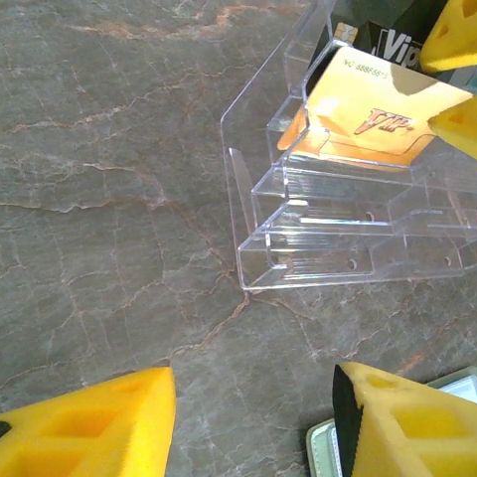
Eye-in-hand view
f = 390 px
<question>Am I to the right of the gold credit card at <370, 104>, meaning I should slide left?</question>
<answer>nope</answer>
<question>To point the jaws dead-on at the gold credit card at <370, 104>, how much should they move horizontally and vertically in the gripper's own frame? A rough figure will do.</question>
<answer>right: 0.05 m, up: 0.05 m</answer>
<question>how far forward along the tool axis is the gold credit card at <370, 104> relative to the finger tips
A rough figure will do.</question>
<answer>0.12 m</answer>
